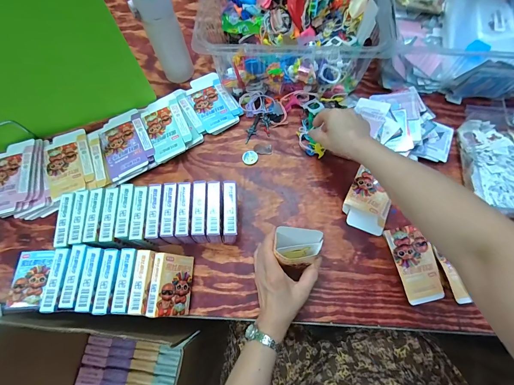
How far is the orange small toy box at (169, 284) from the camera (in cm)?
42.9
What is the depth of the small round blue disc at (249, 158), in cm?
54.5
